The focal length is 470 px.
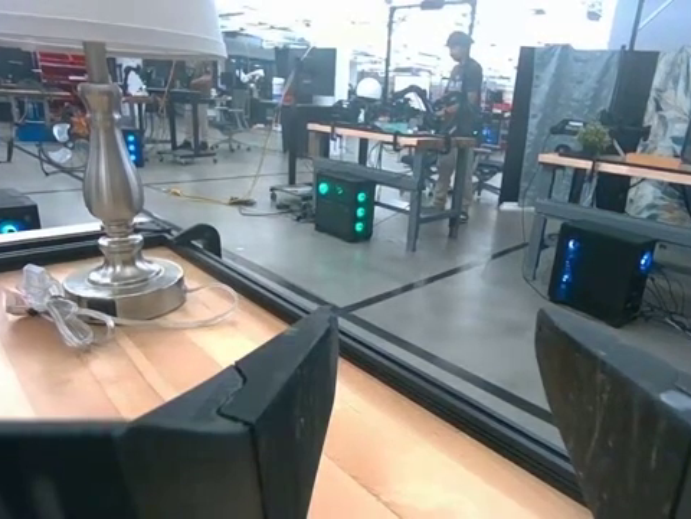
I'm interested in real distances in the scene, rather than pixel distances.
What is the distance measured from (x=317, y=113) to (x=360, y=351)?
4069 millimetres

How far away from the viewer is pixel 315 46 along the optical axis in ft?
15.108

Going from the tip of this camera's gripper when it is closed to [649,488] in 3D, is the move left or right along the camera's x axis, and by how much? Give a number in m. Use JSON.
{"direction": "right", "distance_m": 0.020}

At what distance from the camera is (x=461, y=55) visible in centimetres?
353.9

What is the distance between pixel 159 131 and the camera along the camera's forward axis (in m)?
5.492

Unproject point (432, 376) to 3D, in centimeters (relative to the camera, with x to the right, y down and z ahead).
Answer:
(7.9, 10.5, 41.2)

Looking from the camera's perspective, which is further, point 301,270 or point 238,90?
point 238,90

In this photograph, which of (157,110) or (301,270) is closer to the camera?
(301,270)

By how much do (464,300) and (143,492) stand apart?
9.358 feet

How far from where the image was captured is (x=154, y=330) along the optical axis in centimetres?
51.5

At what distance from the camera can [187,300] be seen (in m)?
0.595

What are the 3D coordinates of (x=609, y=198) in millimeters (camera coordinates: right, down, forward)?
(1625, -377, 2714)

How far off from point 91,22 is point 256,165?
5.162 metres

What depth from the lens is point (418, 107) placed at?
3.664m

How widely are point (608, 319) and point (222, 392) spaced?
296.2cm

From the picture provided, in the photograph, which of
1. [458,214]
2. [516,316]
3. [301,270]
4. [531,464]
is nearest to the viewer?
[531,464]

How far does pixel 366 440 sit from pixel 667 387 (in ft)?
1.037

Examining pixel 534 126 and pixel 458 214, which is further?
pixel 458 214

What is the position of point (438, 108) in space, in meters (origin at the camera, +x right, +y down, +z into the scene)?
(0.726, -1.168, 3.564)

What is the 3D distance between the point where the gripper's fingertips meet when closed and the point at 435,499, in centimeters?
23.9

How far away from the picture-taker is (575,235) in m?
2.672

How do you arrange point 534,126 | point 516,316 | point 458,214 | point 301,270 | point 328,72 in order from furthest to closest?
point 328,72 > point 458,214 > point 534,126 > point 301,270 > point 516,316

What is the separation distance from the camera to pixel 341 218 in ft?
12.645

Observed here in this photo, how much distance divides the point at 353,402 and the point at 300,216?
13.519 feet

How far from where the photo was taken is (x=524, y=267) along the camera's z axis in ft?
10.784

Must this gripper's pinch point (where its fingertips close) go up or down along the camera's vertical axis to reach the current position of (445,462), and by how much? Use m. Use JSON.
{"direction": "down", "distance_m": 0.128}

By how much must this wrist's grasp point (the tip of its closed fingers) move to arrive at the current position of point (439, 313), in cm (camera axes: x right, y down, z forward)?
(51.8, 28.7, 249.6)
